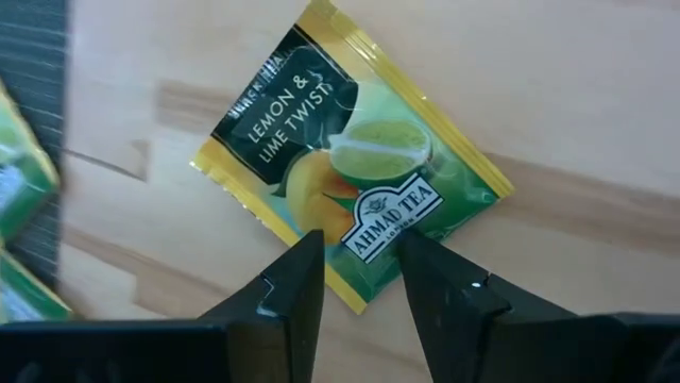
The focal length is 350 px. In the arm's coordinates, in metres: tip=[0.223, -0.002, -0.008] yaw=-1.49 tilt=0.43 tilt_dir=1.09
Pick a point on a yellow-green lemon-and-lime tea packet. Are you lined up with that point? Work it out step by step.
Yellow-green lemon-and-lime tea packet: at (350, 181)
Spot straight below the gripper: (370, 250)
Error right in the picture: about -0.005 m
Error up in the picture: about 0.022 m
Picture right, in the arm's axes = (cos(yaw), sin(yaw)) = (cos(-1.49), sin(-1.49)) = (0.081, -0.997)
Picture up, in the arm's axes = (-sin(yaw), cos(yaw)) = (0.997, 0.081)
Move = error right * picture right + error up * picture up = -0.005 * (0.081, -0.997) + 0.022 * (0.997, 0.081) = (0.022, 0.007) m
Goal = tip + move = (0.223, -0.002) + (0.022, 0.007) = (0.245, 0.005) m
Length of the move = sqrt(0.022^2 + 0.007^2) = 0.023 m
Lined up (within 0.02 m)? 0.023 >= 0.02, so no
